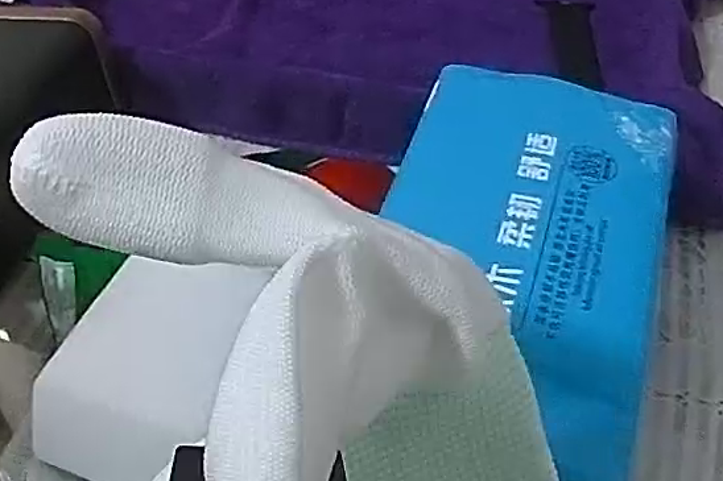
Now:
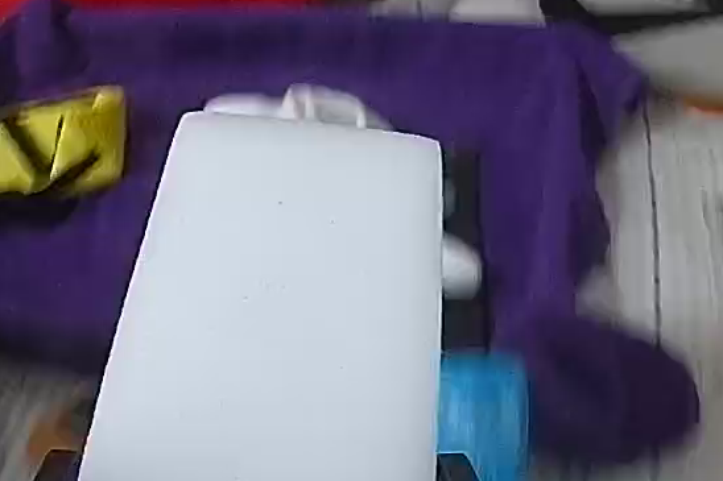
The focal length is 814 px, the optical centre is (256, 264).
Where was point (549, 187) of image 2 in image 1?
[658, 22]
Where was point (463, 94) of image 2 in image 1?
out of view
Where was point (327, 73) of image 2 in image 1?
out of view
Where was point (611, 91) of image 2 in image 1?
out of view
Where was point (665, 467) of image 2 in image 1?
out of view
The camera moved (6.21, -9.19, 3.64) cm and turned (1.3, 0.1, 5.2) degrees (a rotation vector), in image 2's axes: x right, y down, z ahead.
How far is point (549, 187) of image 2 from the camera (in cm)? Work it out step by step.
In image 1: (658, 22)
Lens distortion: too large to triangulate
Depth by eye ≈ 29.9 cm
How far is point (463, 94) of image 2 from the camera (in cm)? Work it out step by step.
In image 1: out of view, so can't triangulate
Depth by eye ≈ 37.5 cm
